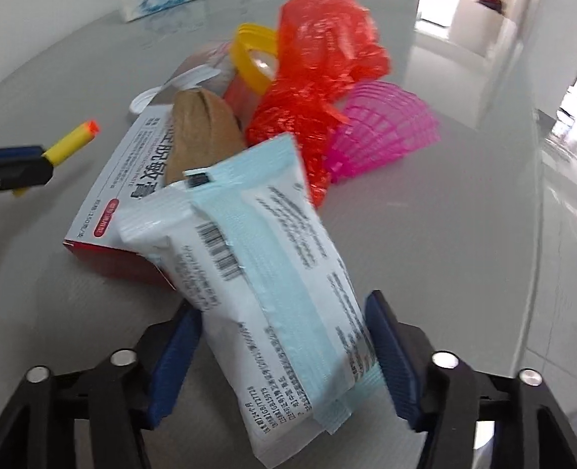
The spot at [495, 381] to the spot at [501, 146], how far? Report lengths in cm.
Close to 21.9 cm.

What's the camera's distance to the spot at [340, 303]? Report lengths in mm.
Somewhere near 104 mm.

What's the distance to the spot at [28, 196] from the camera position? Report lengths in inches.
Around 7.2 in.

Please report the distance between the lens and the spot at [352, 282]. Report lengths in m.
Roughly 0.148 m from the viewpoint.

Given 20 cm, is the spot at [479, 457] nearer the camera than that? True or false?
true

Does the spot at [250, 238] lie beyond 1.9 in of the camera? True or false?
true

